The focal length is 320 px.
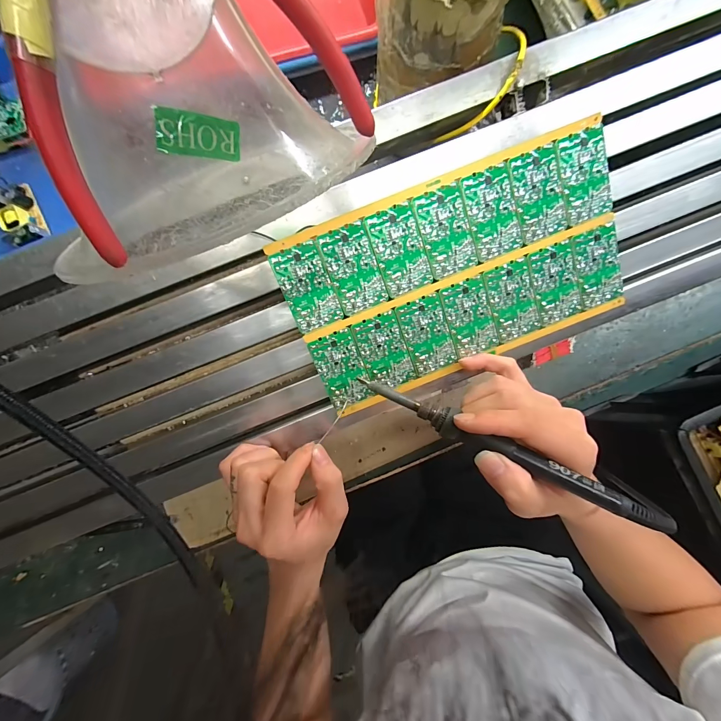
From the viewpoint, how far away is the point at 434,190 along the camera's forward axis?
0.24 metres

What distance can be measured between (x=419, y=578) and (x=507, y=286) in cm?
38.3

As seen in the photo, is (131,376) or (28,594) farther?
(28,594)

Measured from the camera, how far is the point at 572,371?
0.34 m

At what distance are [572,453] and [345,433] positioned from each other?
0.20 m

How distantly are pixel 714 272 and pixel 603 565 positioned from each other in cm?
29.6

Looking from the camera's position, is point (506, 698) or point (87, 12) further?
point (506, 698)

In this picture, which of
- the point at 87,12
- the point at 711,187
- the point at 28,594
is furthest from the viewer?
the point at 28,594

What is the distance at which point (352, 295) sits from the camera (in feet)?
0.82

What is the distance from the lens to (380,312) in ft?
0.84

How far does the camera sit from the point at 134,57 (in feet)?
0.36

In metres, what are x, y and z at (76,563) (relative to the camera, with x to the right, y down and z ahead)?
(-0.290, 0.208, 0.329)

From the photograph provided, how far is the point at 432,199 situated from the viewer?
0.24m

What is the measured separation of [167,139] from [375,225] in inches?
5.77

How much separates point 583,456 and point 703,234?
27.9cm

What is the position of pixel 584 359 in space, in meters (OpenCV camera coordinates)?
(0.233, -0.001, 0.336)

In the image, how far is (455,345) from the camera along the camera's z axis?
0.888 ft

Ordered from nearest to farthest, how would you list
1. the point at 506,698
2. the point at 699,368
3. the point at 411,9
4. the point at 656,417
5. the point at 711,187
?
the point at 411,9 < the point at 506,698 < the point at 711,187 < the point at 656,417 < the point at 699,368

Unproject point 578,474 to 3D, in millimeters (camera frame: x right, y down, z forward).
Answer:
(133, 70, 197)

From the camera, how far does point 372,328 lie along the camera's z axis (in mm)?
259

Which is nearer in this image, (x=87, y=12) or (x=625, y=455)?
(x=87, y=12)

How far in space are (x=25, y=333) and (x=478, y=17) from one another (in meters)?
0.41

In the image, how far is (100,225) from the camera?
0.377 feet
